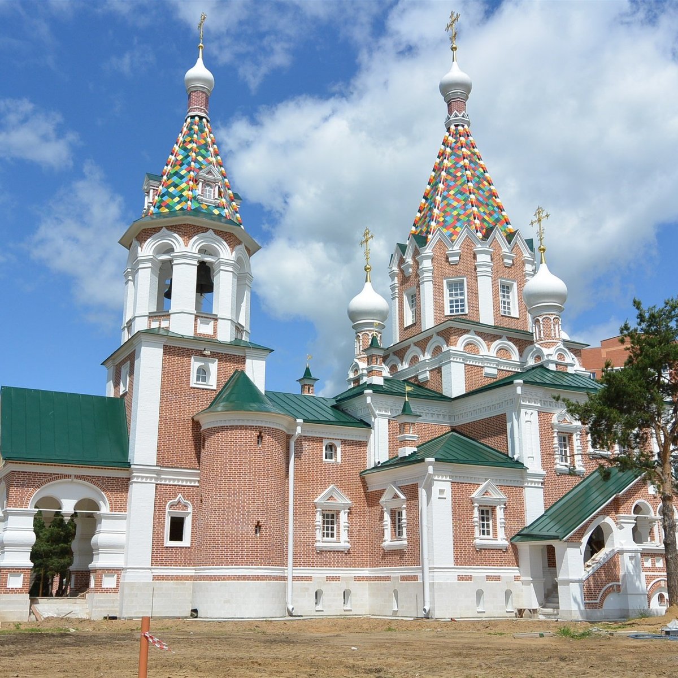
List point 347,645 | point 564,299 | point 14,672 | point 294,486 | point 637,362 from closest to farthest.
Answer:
point 14,672, point 347,645, point 637,362, point 294,486, point 564,299

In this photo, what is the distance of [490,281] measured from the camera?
29250 millimetres

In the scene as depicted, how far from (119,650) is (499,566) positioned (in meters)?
12.9

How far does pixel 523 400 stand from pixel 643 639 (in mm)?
10574

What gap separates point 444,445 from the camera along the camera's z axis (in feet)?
78.4

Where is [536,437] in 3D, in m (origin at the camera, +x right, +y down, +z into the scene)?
(6.05, 3.02, 24.61)

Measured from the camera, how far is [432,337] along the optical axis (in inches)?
1134

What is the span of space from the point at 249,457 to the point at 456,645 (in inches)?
370

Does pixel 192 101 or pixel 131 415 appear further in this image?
pixel 192 101

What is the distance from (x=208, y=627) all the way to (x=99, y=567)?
4.18 meters

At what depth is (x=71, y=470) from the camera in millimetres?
21531

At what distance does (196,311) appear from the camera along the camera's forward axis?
2466 centimetres

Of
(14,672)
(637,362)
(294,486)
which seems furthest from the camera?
(294,486)

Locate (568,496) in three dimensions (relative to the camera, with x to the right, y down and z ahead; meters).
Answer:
(6.98, 4.80, 24.44)

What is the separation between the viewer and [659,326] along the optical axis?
19.9m

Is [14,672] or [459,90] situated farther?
[459,90]

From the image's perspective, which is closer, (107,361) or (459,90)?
(107,361)

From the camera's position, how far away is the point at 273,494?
2227cm

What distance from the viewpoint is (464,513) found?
74.7 ft

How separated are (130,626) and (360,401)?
34.2ft

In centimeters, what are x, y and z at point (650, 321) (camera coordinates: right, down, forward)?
(774, -44, 1995)

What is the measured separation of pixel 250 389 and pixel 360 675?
13623mm

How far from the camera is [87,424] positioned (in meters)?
23.1
